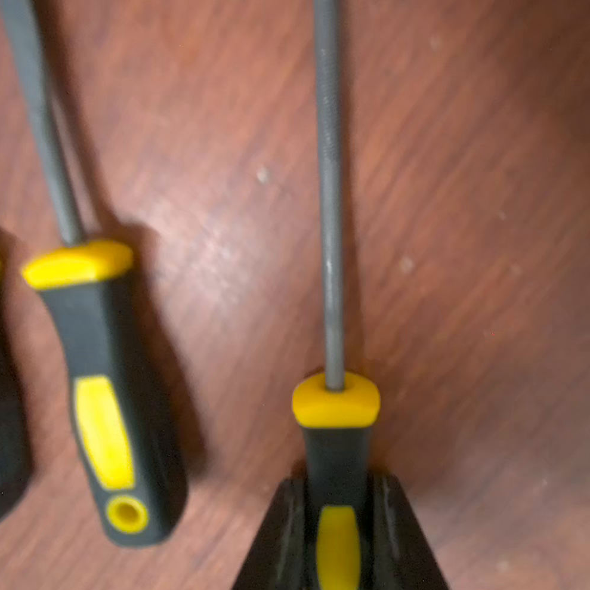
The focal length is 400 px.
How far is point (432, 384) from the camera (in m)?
0.085
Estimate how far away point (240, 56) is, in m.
0.067
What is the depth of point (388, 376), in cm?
8.5
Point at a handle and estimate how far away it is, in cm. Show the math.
Location: (80, 277)
Opposite edges: (72, 246), (164, 539)
Size in pixels = √((164 − 72)² + (539 − 246)²) = 307 px
True size ≈ 5.8 cm
Depth = focal length × true size / size in pixels = 400 × 5.8 / 307 = 7.6 cm
